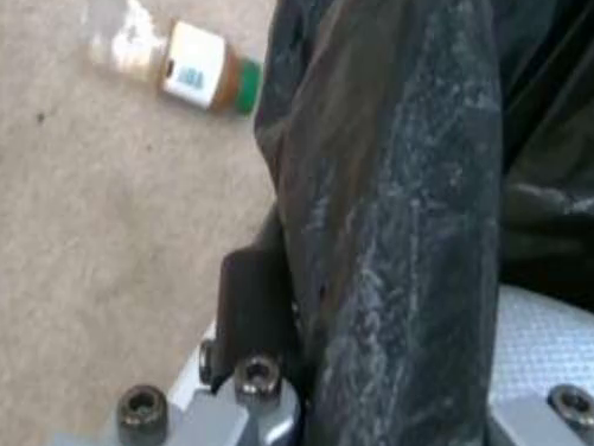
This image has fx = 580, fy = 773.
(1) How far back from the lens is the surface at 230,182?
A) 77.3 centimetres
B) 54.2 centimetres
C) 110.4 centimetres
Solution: B) 54.2 centimetres
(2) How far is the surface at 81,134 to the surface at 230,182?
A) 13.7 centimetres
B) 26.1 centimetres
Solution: A) 13.7 centimetres
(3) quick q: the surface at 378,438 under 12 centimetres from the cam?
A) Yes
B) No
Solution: A) Yes
